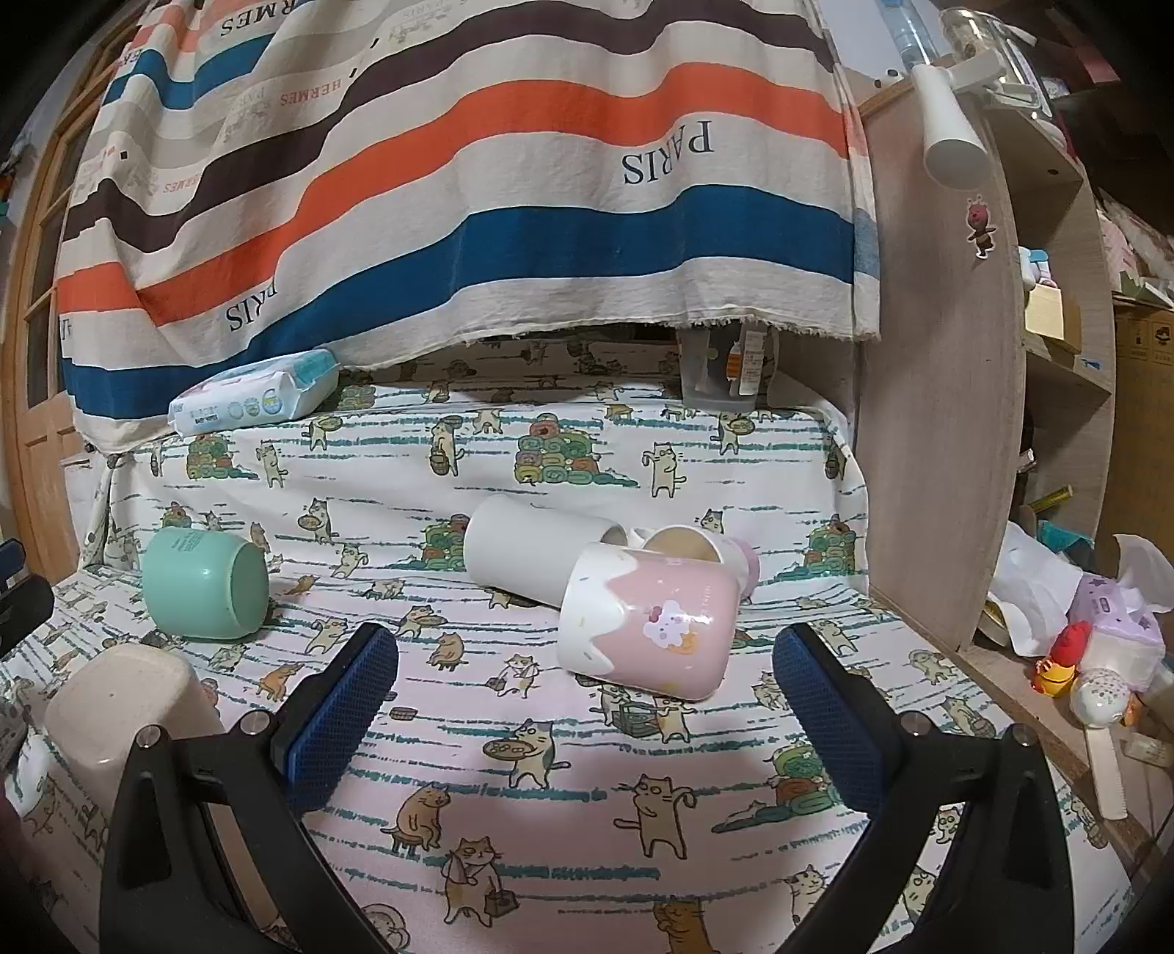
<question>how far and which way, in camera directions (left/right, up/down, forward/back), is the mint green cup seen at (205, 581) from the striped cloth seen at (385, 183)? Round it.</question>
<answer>7cm left, 38cm down, 11cm back.</answer>
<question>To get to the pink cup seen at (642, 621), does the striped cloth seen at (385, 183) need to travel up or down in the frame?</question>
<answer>Down.</answer>
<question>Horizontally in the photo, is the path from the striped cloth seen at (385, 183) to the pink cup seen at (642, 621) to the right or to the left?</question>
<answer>Right.</answer>
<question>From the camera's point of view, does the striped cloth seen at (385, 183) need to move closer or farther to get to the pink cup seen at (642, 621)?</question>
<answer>Closer.</answer>
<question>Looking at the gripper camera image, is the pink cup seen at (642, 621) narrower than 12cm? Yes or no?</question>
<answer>Yes.</answer>
